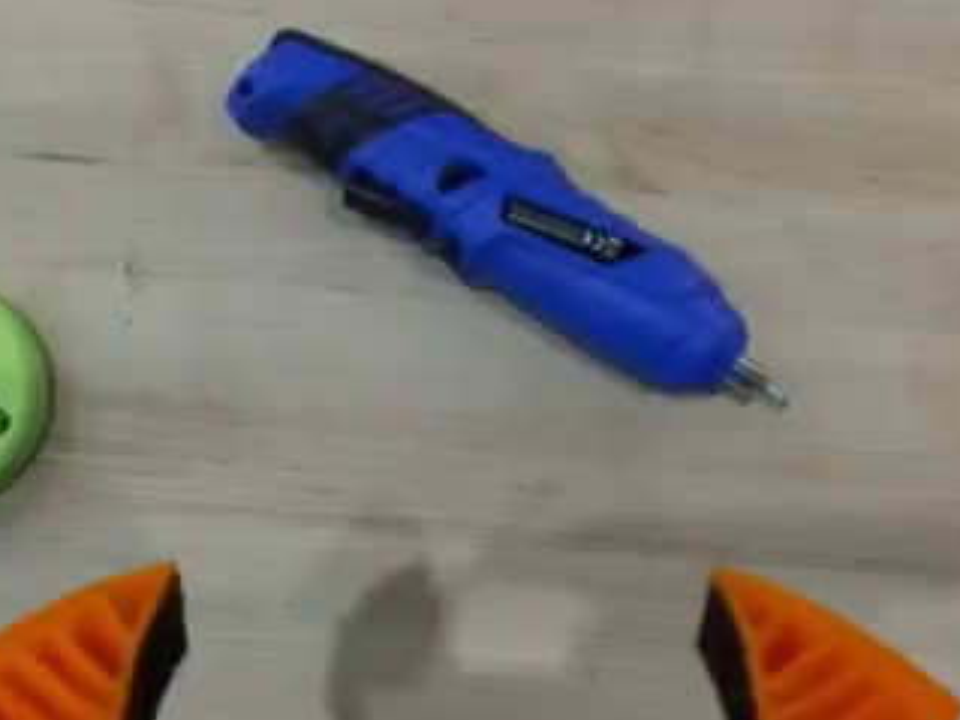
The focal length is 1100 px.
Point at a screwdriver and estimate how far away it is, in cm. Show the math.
Pixel: (486, 218)
Endpoints: (480, 288), (555, 161)
Span in the image = sqrt((555 - 480)^2 + (288 - 161)^2) = 147 px
True span: about 5.1 cm
Depth = focal length * true span / span in the image = 1100 * 5.1 / 147 = 38.2 cm
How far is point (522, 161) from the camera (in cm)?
38.2
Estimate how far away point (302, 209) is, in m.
0.424
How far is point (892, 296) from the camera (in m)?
0.412
